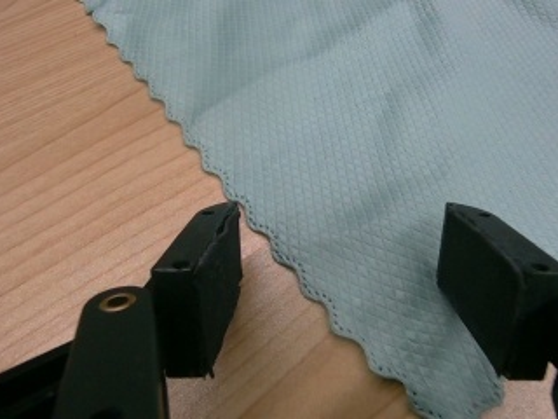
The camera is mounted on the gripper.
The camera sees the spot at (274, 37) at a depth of 16.3 cm.
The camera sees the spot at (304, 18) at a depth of 16.9 cm.
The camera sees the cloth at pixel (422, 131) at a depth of 13.2 cm.
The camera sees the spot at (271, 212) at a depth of 11.9 cm.
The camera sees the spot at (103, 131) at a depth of 14.0 cm.
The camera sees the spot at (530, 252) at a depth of 6.6 cm.
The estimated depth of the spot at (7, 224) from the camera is 12.2 cm.
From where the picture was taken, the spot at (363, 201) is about 11.9 cm away.
